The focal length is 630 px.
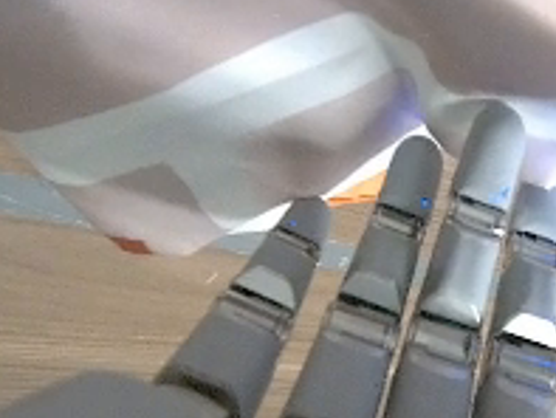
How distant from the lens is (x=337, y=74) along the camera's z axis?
0.157 metres

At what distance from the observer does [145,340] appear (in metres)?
0.339

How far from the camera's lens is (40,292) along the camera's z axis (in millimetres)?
300

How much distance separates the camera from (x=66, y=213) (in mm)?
272

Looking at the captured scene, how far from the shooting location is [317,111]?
0.533ft

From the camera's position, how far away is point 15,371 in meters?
0.339

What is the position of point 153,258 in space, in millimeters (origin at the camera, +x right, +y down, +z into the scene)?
(-49, 21, 298)

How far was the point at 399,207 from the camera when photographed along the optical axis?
13.6cm

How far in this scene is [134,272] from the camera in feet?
0.988

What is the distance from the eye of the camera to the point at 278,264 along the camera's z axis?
5.10 inches
